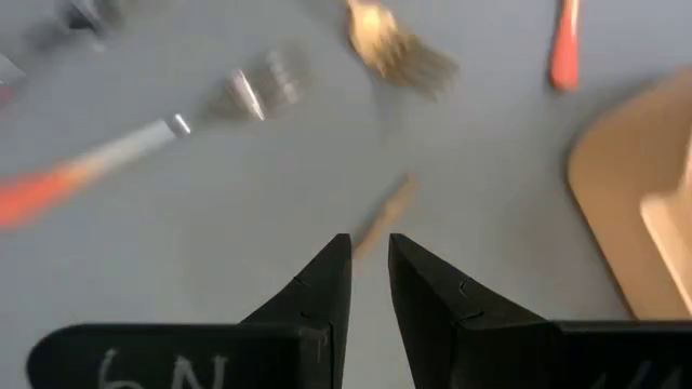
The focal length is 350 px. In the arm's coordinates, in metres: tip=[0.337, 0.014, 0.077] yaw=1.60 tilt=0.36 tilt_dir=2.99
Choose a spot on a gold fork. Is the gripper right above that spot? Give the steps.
Gold fork: at (377, 40)
Spot straight below the gripper: (353, 223)
Error right in the image ≈ 0.013 m
Error up in the image ≈ 0.098 m
Image right, in the arm's axes = (cos(yaw), sin(yaw)) = (cos(1.60), sin(1.60)) = (-0.029, 1.000)
Image up, in the arm's axes = (-sin(yaw), cos(yaw)) = (-1.000, -0.029)
Move = error right * image right + error up * image up = 0.013 * (-0.029, 1.000) + 0.098 * (-1.000, -0.029) = (-0.098, 0.010) m
Goal = tip + move = (0.337, 0.014) + (-0.098, 0.010) = (0.239, 0.024) m
Length of the move = sqrt((-0.098)^2 + 0.010^2) = 0.099 m
Lined up (within 0.02 m)? 0.099 >= 0.02, so no
